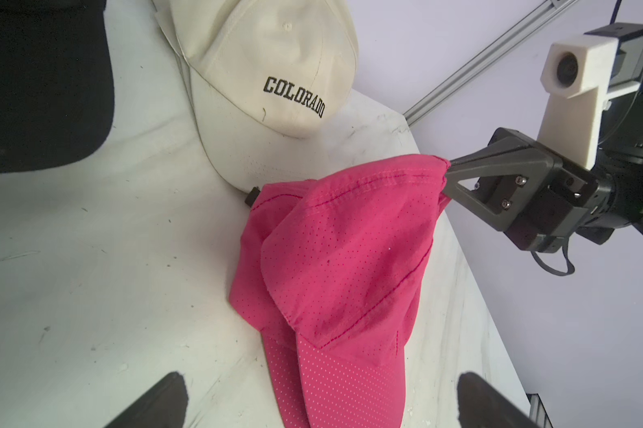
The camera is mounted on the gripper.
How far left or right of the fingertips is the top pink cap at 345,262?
0.5 inches to the right
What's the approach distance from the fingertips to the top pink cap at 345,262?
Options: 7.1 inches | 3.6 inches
3.6 inches
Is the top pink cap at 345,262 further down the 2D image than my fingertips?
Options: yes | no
no
